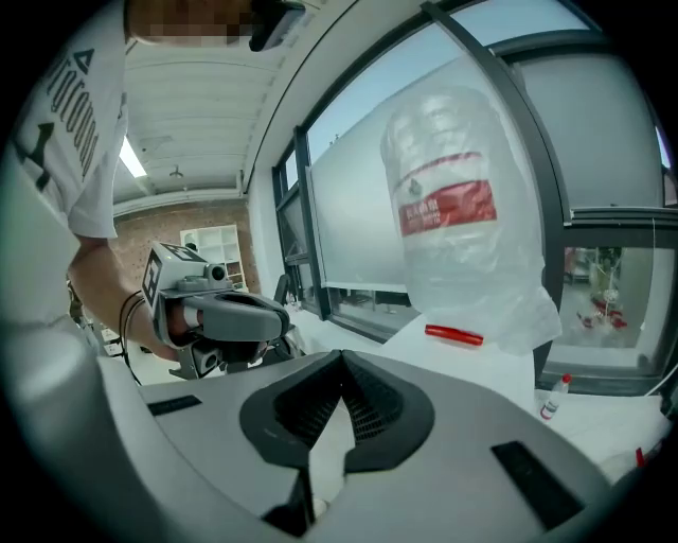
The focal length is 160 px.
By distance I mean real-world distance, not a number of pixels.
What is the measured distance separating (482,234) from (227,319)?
30.0 centimetres

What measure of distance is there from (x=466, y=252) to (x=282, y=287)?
0.945 metres

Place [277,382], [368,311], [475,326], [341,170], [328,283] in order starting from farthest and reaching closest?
[328,283] > [368,311] > [341,170] > [475,326] > [277,382]

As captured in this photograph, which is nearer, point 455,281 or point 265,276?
point 455,281

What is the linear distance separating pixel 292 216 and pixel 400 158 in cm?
198.6

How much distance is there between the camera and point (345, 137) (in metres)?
1.065

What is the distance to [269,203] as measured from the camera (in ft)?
7.307

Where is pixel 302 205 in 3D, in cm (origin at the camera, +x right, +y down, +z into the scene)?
(-41.0, -70.3, 158.8)

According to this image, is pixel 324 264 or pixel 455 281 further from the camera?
pixel 324 264

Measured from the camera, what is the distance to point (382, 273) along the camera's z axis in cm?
109.3

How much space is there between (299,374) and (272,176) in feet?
9.513

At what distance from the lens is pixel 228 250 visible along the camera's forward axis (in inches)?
101.50

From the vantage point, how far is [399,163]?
0.252m

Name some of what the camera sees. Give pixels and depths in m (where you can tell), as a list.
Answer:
- small white bottle (552, 398)
- large water bottle (455, 213)
- red pen (452, 336): 0.227 m

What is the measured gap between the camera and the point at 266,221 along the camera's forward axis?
2.205 meters

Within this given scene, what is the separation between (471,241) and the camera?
17.6cm

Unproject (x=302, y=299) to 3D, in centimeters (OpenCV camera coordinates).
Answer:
(-58.6, 41.9, 234.9)

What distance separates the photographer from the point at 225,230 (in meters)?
2.545
